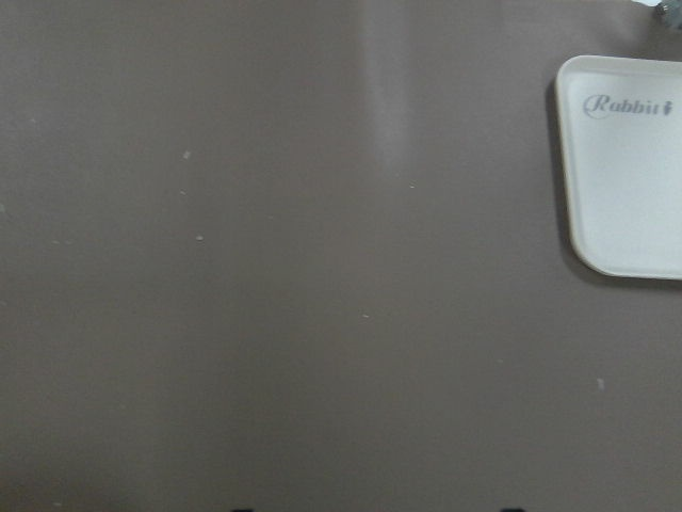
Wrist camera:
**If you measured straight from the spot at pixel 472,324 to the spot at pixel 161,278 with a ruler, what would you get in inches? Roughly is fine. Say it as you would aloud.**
ten inches

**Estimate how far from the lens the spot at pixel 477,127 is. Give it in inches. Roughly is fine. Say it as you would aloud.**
eighteen inches

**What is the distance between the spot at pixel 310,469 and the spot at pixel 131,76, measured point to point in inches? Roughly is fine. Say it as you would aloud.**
fifteen inches

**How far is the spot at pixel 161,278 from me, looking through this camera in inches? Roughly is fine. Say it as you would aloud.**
sixteen inches

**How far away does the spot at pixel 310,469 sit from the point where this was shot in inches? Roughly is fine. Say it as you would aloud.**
fifteen inches

